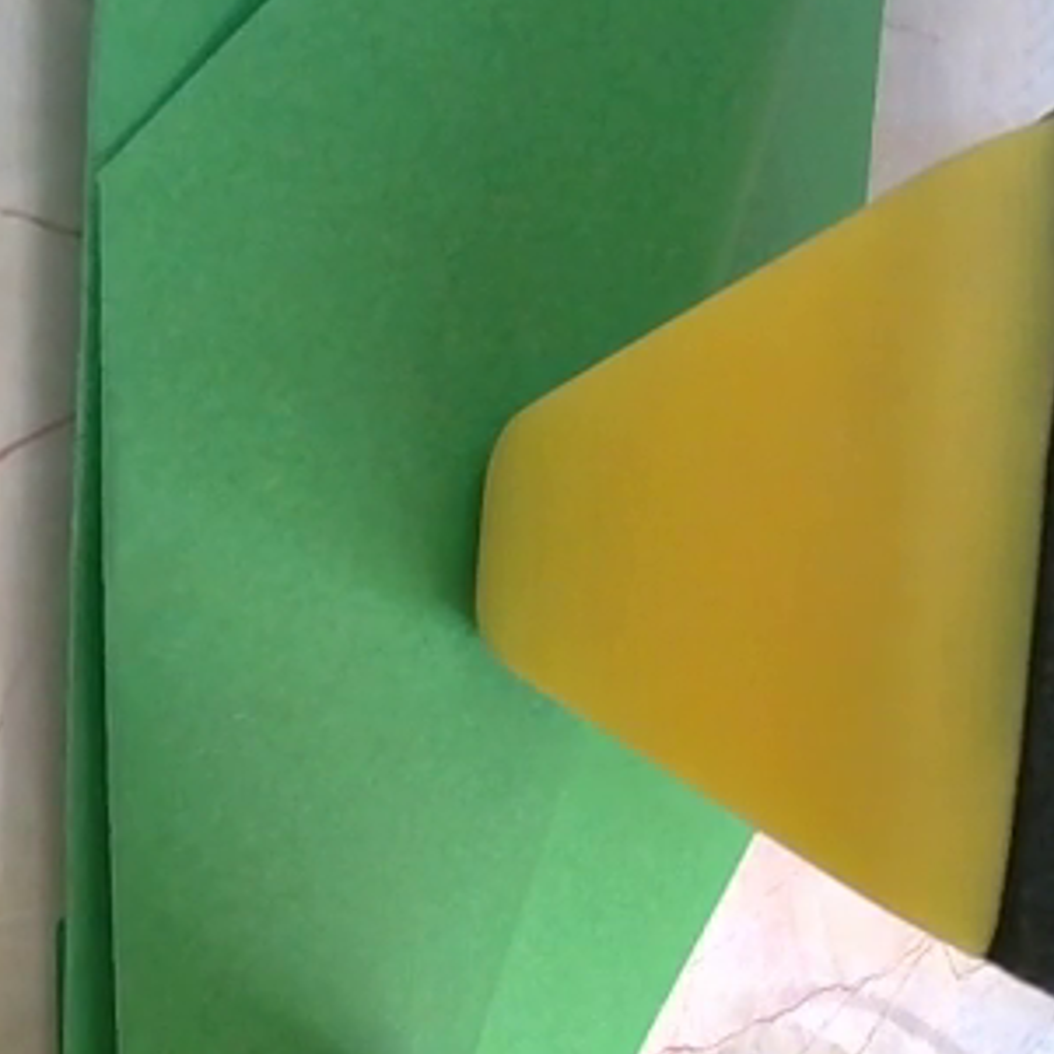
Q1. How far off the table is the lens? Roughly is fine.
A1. 65 millimetres

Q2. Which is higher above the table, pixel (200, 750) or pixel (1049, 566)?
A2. pixel (1049, 566)

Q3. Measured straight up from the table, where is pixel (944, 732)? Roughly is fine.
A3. 45 millimetres

